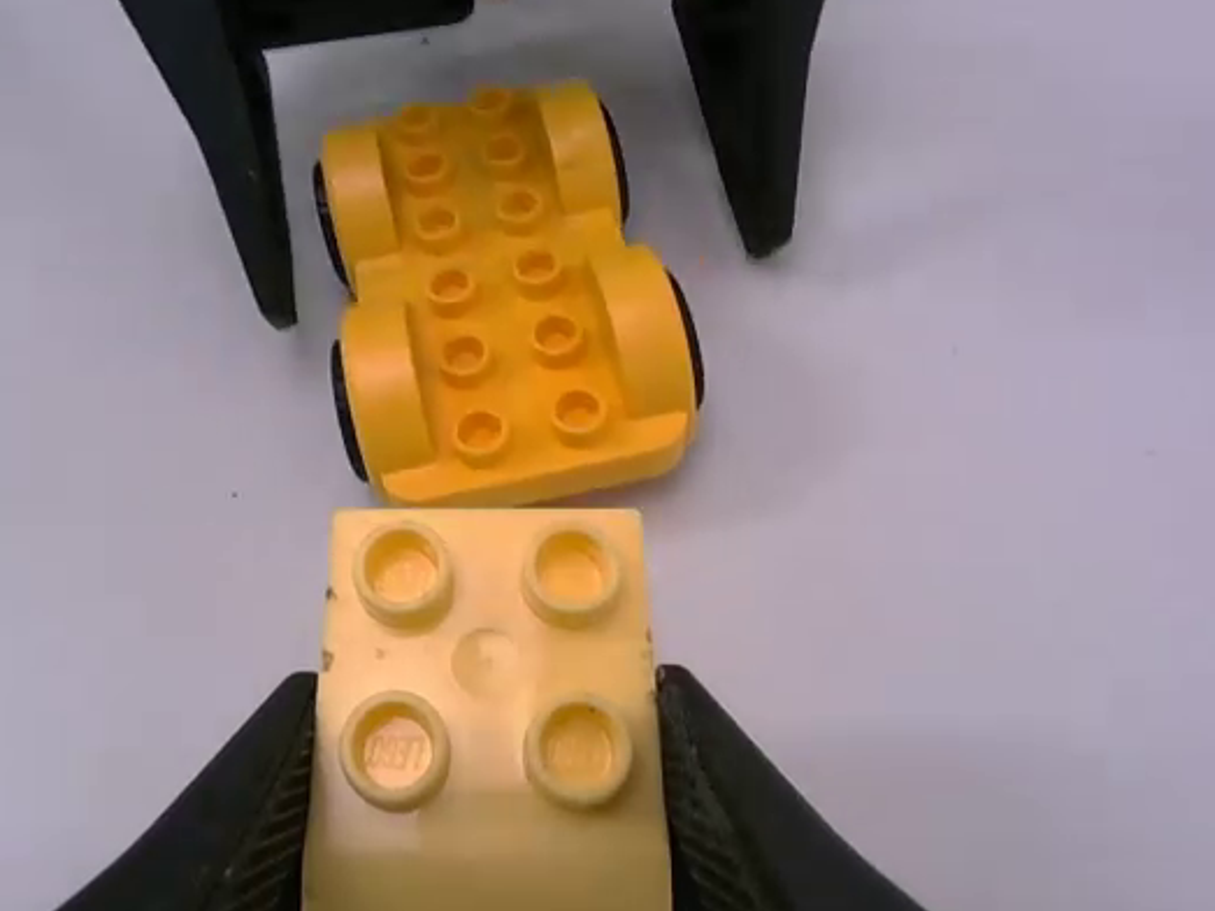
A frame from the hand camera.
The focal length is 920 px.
Taking depth into account, the rounded yellow brick located at (396, 742) and the yellow block located at (489, 761) are 9 mm apart.
The rounded yellow brick located at (396, 742) is roughly 10 mm across.
The distance from the camera to the yellow block located at (489, 761) comes out to 83 mm.
